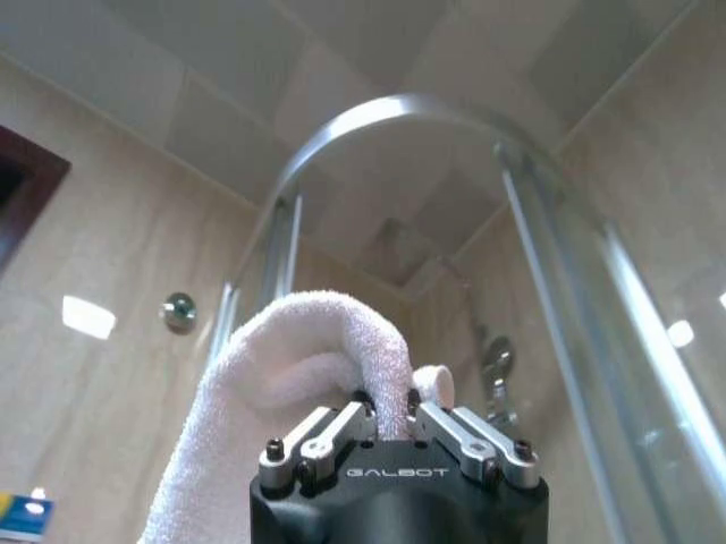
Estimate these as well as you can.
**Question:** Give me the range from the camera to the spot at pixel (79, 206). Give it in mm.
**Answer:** The spot at pixel (79, 206) sits about 1140 mm away.

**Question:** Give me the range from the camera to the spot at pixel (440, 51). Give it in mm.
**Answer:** The spot at pixel (440, 51) sits about 1185 mm away.

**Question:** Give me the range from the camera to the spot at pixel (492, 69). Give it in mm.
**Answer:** The spot at pixel (492, 69) sits about 1216 mm away.

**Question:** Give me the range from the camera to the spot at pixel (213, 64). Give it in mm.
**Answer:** The spot at pixel (213, 64) sits about 1223 mm away.

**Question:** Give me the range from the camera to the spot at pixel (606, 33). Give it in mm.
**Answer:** The spot at pixel (606, 33) sits about 1141 mm away.

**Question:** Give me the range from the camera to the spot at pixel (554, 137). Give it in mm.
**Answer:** The spot at pixel (554, 137) sits about 1379 mm away.

